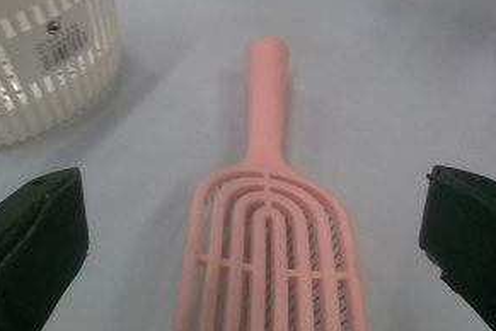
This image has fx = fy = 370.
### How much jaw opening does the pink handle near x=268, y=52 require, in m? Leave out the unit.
0.021

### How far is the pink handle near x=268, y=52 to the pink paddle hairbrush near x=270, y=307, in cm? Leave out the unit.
16.0

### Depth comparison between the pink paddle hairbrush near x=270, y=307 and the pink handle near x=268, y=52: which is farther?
pink handle

